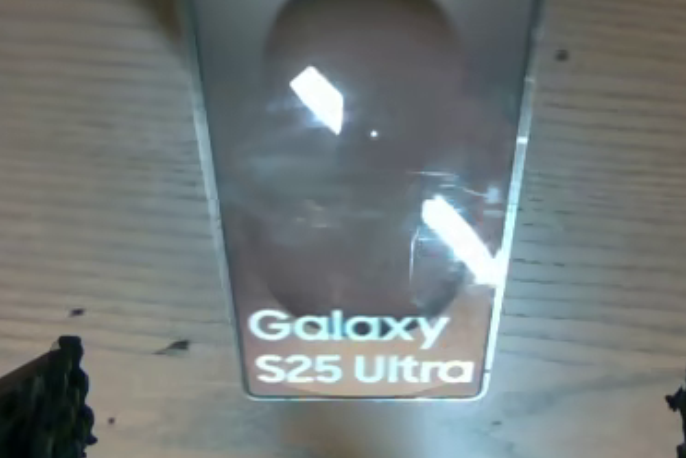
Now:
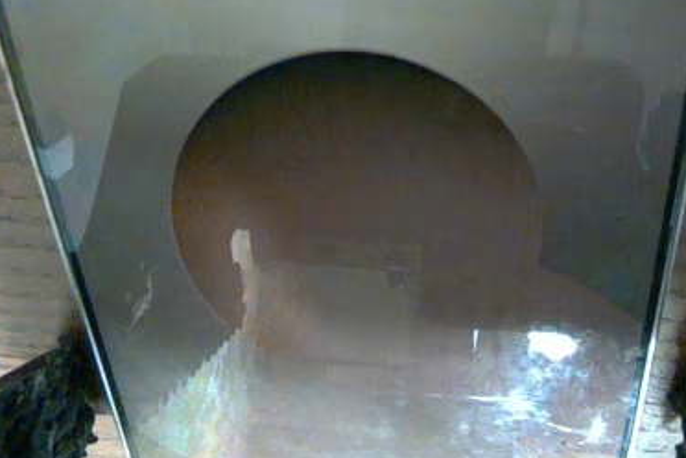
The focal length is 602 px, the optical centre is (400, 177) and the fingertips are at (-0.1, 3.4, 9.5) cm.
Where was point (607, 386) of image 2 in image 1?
[498, 165]
